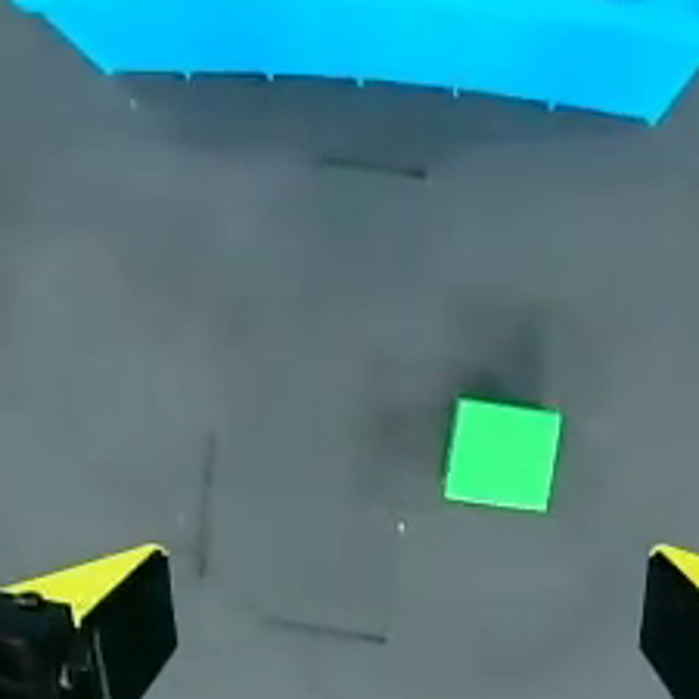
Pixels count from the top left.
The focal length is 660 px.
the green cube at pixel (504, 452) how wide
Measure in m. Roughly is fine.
About 0.03 metres.
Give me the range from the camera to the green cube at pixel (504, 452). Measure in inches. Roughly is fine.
About 7 inches.
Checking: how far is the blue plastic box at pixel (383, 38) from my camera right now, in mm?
About 187 millimetres.
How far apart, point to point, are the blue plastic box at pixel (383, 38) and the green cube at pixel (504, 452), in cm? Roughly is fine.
About 13 centimetres.
